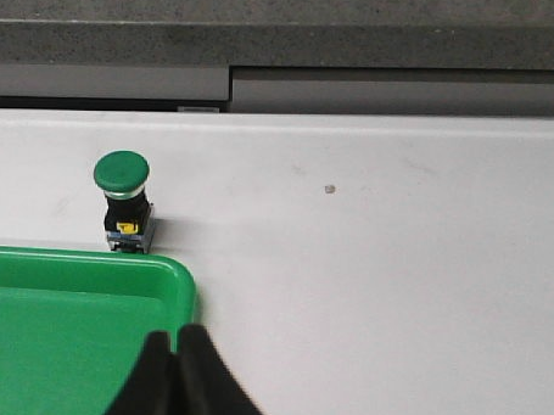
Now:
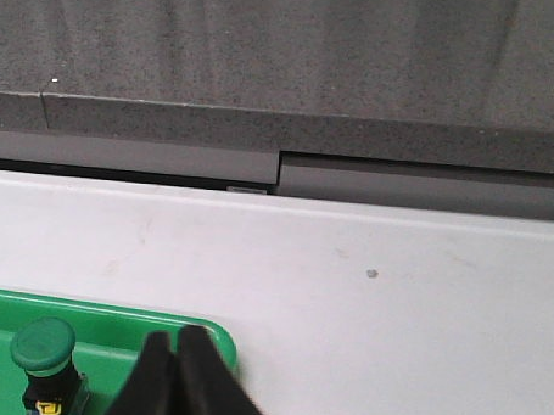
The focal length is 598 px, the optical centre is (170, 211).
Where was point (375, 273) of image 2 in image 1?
[333, 188]
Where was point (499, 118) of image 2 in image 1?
[456, 14]
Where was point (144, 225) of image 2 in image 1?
[92, 157]
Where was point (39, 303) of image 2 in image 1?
out of view
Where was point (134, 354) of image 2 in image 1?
[92, 297]
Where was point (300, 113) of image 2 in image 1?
[247, 24]
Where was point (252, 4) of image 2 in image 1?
out of view
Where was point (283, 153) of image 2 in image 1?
[233, 68]
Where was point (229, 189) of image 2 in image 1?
[179, 109]
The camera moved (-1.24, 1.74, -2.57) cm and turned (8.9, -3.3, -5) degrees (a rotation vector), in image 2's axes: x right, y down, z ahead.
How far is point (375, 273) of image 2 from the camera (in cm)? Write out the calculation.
Same point in image 1: (333, 188)
Lens distortion: small
Corrected for the turn = (333, 188) rotated by (-8.9, 3.3, 5) degrees = (369, 298)
Parallax in y = 298 - 273 = 25 px
Pixels from centre = 298 - 211 = 87 px
Depth = (focal length * move down - pixels from centre * move ahead) / parallax = (598 * 1.74 - 87 * (-2.57)) / 25 = (1040.52 - (-223.59)) / 25 = 1264.11 / 25 = 50.6 cm
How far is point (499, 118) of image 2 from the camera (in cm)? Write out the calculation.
Same point in image 1: (456, 14)
Lens distortion: small
Corrected for the turn = (456, 14) rotated by (-8.9, 3.3, 5) degrees = (501, 135)
Parallax in y = 135 - 118 = 17 px
Pixels from centre = 135 - 211 = -76 px
Depth = (focal length * move down - pixels from centre * move ahead) / parallax = (598 * 1.74 - (-76) * (-2.57)) / 17 = (1040.52 - 195.32) / 17 = 845.2 / 17 = 49.7 cm
